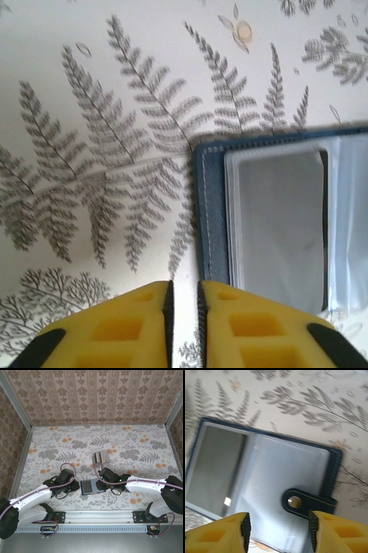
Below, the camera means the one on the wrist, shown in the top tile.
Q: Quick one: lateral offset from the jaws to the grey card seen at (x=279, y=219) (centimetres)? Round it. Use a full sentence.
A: Centering the tool tip on the grey card seen at (x=279, y=219) calls for a sideways translation of 4cm to the right.
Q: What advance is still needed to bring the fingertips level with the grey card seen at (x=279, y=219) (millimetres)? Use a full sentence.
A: The forward distance from the fingertips along the approach axis to the grey card seen at (x=279, y=219) is 49mm.
